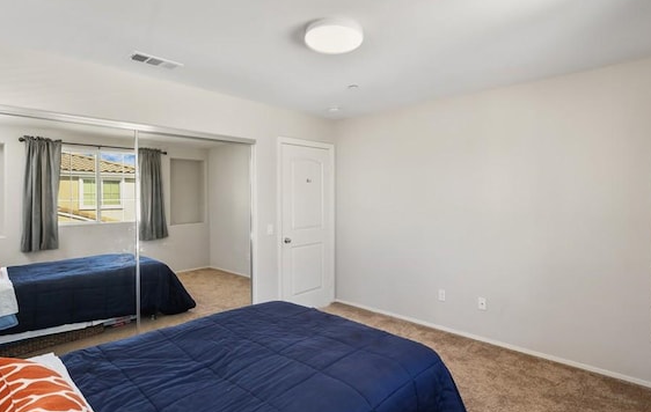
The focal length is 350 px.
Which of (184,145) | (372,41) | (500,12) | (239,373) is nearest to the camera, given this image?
(239,373)

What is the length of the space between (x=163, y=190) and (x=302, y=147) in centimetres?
170

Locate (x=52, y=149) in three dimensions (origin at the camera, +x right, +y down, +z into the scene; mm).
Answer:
(-1964, -404, 2538)

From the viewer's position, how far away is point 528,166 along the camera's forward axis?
3120mm

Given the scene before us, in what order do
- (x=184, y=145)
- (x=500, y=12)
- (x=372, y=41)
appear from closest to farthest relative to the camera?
(x=500, y=12)
(x=372, y=41)
(x=184, y=145)

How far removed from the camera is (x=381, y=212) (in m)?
4.19

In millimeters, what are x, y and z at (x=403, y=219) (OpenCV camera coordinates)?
(877, 150, 3982)

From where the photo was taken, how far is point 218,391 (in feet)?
4.74

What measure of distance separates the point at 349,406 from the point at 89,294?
7.79ft

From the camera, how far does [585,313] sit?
9.41 feet

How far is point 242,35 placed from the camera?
2.20 meters

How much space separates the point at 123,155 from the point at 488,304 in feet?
11.5

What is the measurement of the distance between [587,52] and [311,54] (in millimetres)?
1935

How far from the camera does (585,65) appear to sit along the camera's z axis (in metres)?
2.70

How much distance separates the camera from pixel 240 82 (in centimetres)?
310

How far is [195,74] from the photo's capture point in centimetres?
289

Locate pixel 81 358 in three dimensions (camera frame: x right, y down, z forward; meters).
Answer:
(-1.19, 0.74, 1.73)

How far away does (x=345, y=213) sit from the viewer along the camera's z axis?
4567mm

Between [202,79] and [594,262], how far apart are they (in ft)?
11.6

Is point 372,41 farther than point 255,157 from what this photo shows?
No

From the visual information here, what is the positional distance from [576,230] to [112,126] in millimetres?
3827

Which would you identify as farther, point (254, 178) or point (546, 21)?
point (254, 178)

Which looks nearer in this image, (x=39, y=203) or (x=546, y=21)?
(x=546, y=21)
